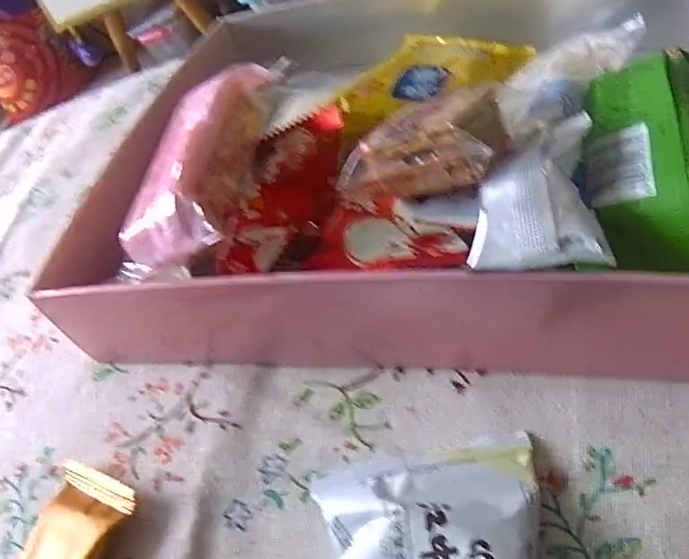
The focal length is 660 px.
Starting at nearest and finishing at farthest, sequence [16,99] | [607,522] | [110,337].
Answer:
[607,522]
[110,337]
[16,99]

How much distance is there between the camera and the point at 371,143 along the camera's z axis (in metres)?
0.203

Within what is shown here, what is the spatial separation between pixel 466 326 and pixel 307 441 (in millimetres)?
63

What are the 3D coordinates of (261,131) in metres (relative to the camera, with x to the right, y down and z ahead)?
(-0.032, -0.057, 0.248)

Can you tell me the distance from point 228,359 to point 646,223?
14.5 cm

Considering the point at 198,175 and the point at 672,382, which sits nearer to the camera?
the point at 672,382

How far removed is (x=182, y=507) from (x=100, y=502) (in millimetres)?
30

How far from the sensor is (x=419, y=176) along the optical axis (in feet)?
0.651

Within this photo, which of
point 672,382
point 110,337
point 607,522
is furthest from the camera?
point 110,337

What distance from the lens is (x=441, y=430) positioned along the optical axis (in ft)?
0.632

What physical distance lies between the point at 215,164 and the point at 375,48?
15.3 centimetres

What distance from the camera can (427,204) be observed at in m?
0.206

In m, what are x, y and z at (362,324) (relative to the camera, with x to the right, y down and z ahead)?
(0.005, 0.013, 0.195)

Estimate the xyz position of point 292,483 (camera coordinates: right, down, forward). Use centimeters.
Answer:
(-1.7, 6.1, 19.6)

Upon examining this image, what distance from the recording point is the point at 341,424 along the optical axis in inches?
8.09

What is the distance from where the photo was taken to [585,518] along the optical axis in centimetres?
15.9

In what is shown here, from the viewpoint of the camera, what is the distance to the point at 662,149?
174mm

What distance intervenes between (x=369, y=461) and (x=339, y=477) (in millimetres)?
47

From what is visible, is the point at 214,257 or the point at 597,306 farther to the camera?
the point at 214,257

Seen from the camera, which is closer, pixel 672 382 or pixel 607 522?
pixel 607 522

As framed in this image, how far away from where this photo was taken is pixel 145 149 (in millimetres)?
294

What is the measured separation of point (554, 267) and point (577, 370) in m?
0.040

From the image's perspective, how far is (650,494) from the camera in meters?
0.157
